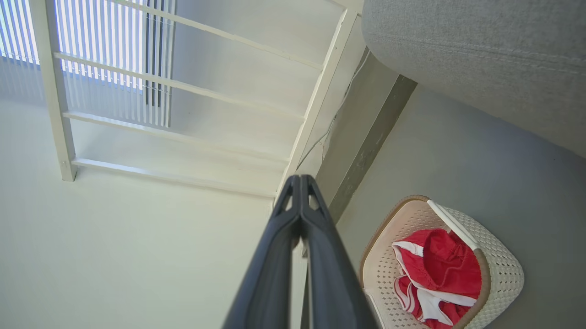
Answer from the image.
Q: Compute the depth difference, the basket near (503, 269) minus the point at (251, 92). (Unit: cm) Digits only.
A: -67.9
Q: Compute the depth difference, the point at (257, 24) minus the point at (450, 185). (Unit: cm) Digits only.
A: 35.9
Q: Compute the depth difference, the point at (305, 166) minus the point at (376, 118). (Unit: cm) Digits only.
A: 40.8
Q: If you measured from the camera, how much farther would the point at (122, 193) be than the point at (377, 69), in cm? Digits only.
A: 12.2
